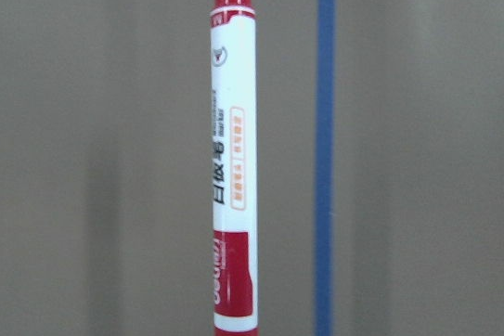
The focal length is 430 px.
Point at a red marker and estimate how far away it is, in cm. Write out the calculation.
Position in the image: (232, 15)
Opposite edges: (212, 184), (256, 183)
Size in the image = sqrt((256 - 212)**2 + (184 - 183)**2) = 44 px
Real size ~ 1.3 cm
Distance = focal length * real size / size in the image = 430 * 1.3 / 44 = 12.7 cm
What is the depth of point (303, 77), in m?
0.25
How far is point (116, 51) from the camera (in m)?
0.25
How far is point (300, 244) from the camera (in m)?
0.25
